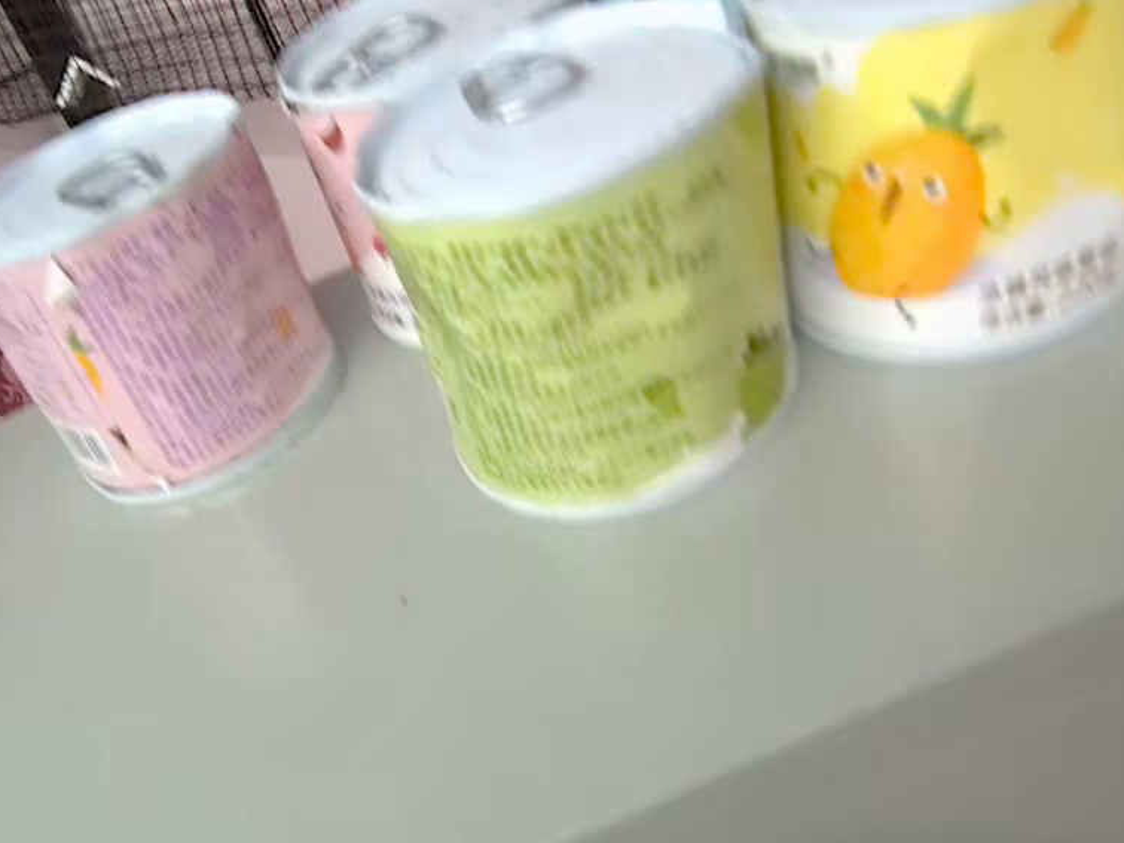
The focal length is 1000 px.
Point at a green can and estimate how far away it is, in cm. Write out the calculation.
Location: (562, 182)
Opposite edges: (418, 331), (773, 197)
Apparent size = √((773 - 418)² + (331 - 197)²) = 379 px
Real size ≈ 6.4 cm
Distance = focal length · real size / apparent size = 1000 · 6.4 / 379 = 16.9 cm
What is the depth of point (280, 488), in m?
0.233
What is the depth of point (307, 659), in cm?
19.0
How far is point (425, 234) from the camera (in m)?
0.163
